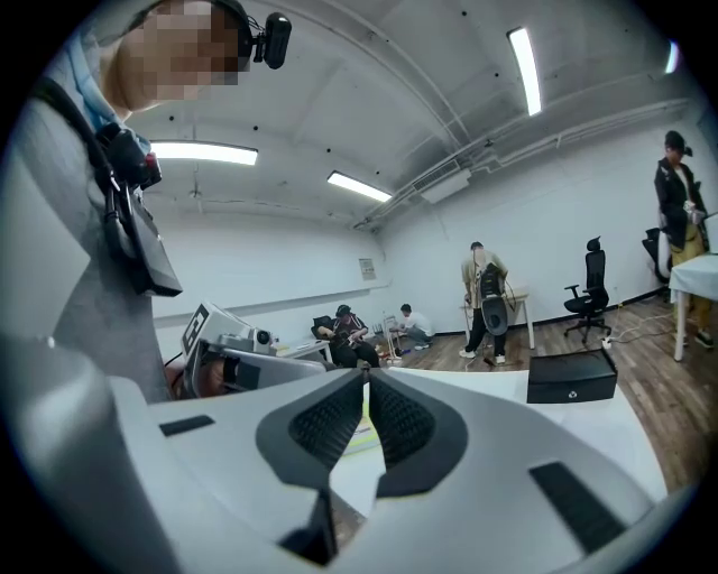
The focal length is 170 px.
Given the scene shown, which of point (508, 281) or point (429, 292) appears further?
point (429, 292)

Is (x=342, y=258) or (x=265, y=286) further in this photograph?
(x=342, y=258)

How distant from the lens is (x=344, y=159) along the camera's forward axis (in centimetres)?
233.3

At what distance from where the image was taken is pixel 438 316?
357.6 cm

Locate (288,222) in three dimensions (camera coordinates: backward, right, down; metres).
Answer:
(-2.984, -1.501, -1.218)

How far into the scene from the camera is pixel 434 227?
136.40 inches

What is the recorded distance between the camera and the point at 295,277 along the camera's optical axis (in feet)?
9.541

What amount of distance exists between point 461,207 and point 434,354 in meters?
2.883

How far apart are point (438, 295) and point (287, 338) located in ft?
10.251

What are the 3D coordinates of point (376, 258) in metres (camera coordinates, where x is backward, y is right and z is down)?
(-4.435, 0.258, -0.720)

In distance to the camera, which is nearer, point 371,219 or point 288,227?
point 288,227

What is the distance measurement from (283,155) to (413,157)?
7.167 feet

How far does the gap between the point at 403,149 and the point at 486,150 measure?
1.414 m

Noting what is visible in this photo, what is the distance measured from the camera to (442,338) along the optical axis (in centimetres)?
338.5

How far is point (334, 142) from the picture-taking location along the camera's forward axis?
6.544 feet

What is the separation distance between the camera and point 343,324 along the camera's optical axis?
2.388 m

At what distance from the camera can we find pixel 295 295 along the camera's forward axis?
2.849 meters

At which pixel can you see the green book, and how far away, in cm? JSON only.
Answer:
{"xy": [362, 433], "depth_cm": 36.6}
